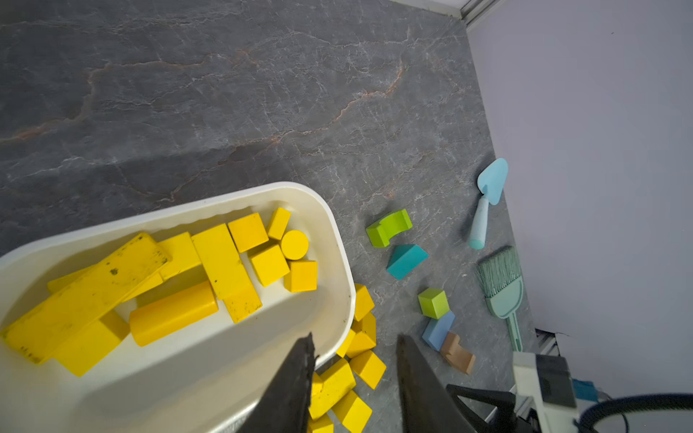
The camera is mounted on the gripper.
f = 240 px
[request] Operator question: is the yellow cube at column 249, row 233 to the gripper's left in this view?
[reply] Yes.
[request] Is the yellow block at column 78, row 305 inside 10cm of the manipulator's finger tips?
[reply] No.
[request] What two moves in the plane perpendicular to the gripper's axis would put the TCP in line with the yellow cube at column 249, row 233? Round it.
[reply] It's 10cm left and 4cm down.
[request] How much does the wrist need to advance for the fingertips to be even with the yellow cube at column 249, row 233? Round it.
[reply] 14cm from the fingertips.
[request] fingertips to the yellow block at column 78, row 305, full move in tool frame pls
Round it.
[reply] It's 19cm left, 4cm down and 6cm forward.
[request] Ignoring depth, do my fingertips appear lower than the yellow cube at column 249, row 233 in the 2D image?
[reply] Yes.
